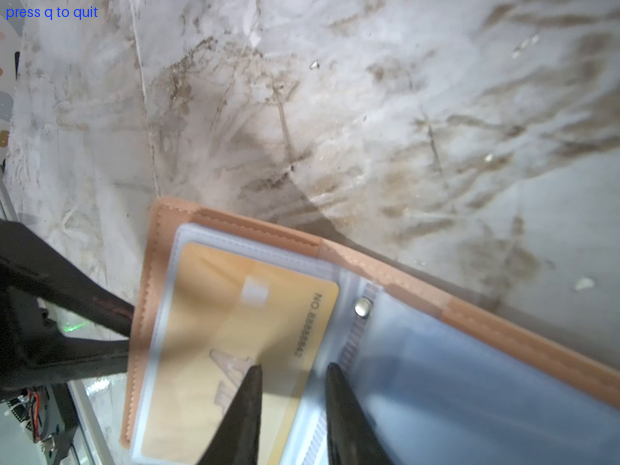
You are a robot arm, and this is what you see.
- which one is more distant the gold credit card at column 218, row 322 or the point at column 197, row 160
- the point at column 197, row 160
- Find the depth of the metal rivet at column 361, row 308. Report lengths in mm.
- approximately 89 millimeters
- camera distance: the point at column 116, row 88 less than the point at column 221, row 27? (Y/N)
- N
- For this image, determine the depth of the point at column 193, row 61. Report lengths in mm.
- approximately 137 millimeters
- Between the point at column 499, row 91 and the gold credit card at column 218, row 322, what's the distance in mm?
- approximately 107 millimeters
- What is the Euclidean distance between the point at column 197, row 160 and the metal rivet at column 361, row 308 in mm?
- approximately 110 millimeters
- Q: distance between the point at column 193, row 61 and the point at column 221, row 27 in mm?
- approximately 24 millimeters
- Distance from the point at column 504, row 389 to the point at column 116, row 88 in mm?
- approximately 258 millimeters
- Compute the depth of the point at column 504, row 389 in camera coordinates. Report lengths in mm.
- approximately 72 millimeters
